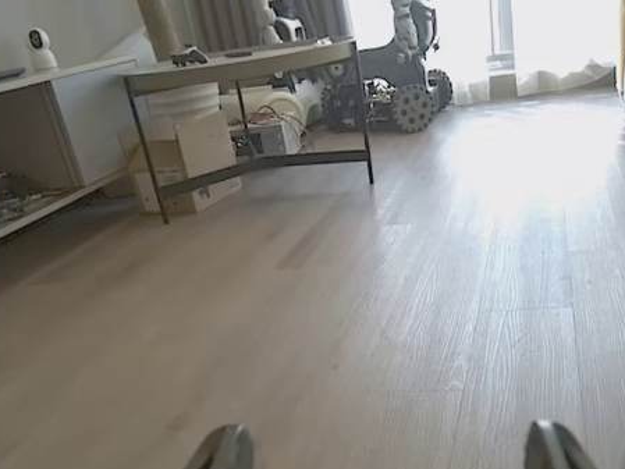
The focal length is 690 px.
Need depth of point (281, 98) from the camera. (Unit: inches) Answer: Close to 133.4in.
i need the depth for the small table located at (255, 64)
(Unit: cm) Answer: It's 228.2cm away.
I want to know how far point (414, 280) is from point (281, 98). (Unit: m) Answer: roughly 1.984m
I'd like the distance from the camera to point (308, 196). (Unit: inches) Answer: The camera is 98.1in from point (308, 196).
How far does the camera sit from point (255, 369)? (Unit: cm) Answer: Approximately 130.7cm.
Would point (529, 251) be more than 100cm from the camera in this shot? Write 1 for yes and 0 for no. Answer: 1
